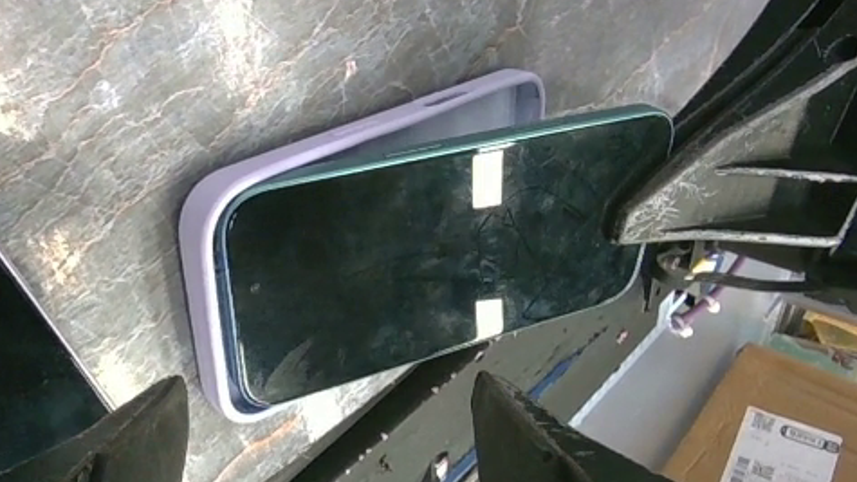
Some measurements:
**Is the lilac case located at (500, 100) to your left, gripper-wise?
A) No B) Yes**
A

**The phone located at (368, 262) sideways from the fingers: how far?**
Right: 0.011 meters

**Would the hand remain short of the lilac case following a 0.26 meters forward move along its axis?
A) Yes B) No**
B

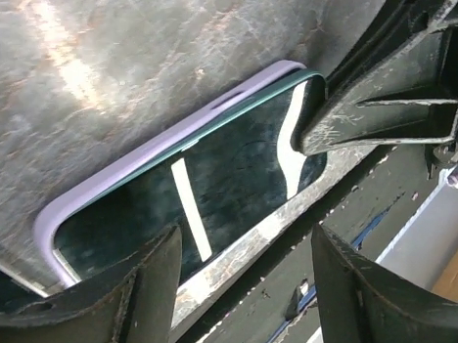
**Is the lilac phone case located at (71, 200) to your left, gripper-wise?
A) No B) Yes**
B

